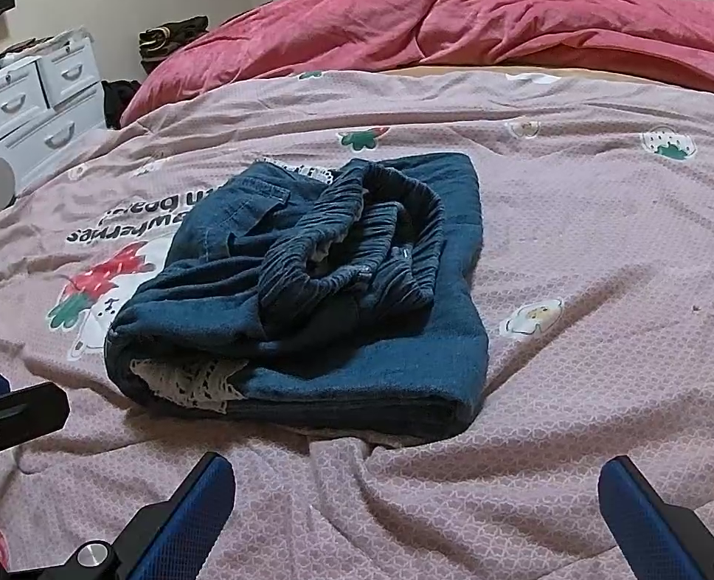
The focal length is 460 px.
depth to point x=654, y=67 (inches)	22.6
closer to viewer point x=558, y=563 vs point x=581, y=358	point x=558, y=563
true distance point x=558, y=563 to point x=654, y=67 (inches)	30.9
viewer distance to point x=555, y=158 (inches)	14.0
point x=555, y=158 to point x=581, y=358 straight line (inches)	9.3
